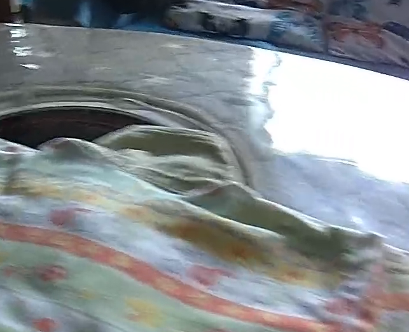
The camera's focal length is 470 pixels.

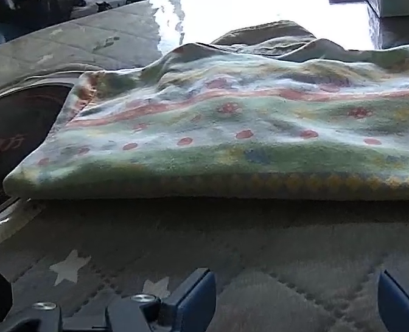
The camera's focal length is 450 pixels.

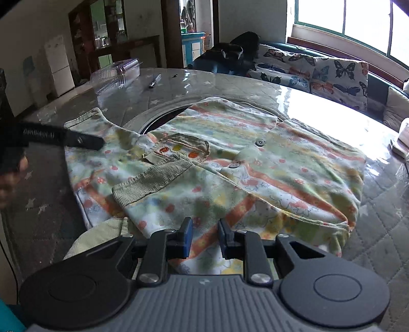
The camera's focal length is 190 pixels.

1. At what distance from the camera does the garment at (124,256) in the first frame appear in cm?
21.2
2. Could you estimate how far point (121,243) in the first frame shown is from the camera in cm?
21.9
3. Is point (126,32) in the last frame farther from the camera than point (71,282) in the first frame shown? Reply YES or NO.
YES
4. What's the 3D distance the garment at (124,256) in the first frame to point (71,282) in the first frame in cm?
2.9
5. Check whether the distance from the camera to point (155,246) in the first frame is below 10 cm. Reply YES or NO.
NO
